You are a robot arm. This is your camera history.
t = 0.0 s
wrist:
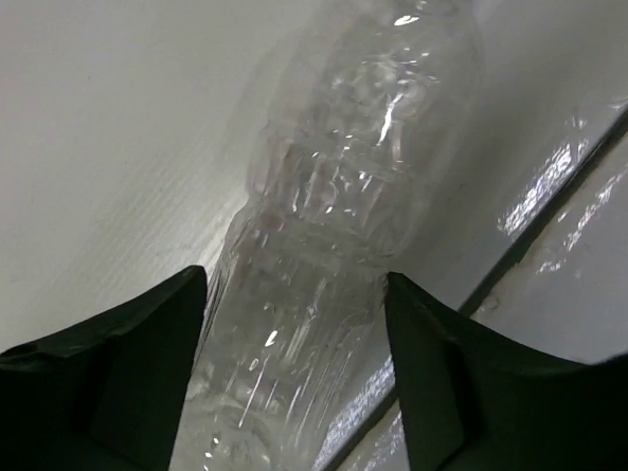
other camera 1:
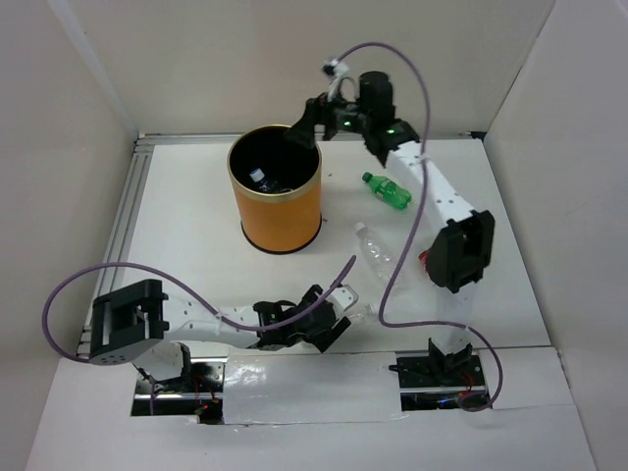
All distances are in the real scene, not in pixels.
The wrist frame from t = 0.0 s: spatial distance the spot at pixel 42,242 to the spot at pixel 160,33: 4.2 inches
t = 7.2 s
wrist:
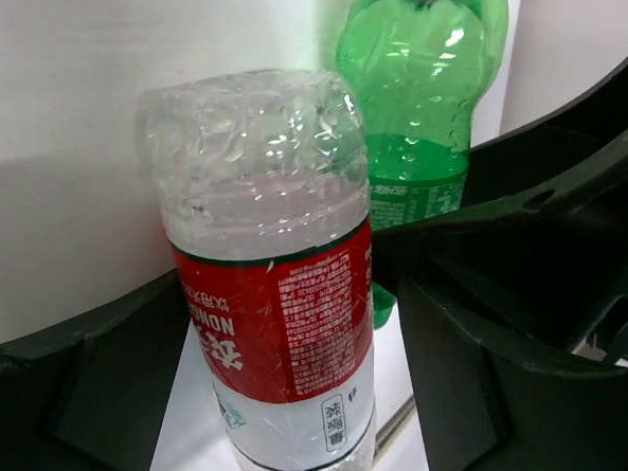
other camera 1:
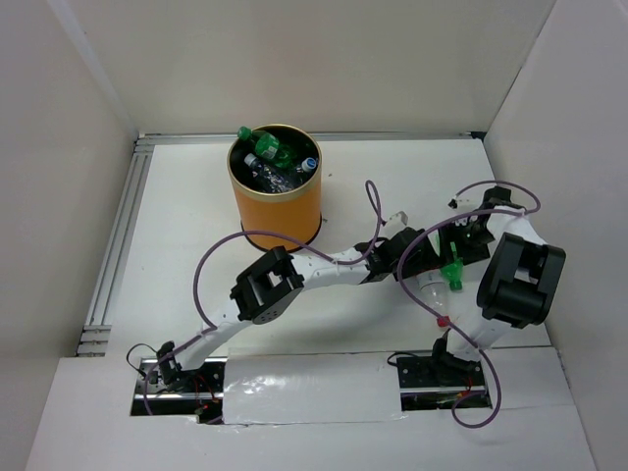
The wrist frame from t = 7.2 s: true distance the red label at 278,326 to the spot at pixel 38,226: 2.7 inches
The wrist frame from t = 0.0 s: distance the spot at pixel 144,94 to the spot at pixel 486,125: 5.8 inches
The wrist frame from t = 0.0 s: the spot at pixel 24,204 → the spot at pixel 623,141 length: 10.2 inches
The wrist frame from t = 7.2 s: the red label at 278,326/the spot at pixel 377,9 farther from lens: the spot at pixel 377,9
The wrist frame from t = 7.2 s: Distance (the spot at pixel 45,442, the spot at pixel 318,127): 3.4 inches
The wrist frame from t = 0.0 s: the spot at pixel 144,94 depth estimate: 7.0 inches
